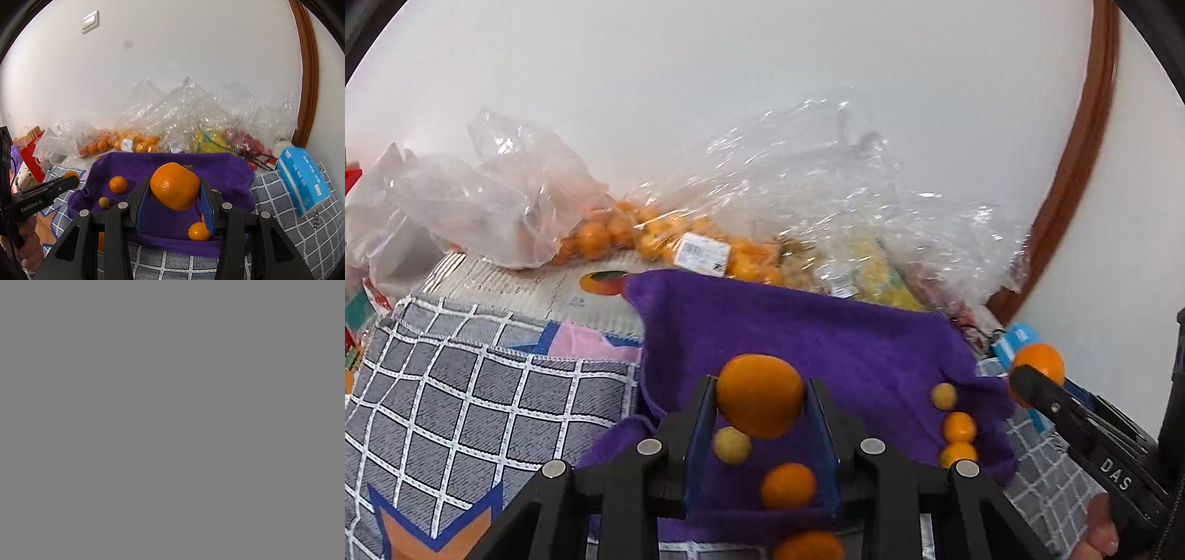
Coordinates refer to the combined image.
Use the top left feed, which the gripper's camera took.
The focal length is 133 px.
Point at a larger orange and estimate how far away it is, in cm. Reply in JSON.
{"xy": [174, 185], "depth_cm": 9.7}
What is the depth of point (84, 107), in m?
0.442
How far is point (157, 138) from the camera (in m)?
0.396
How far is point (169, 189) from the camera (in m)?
0.096
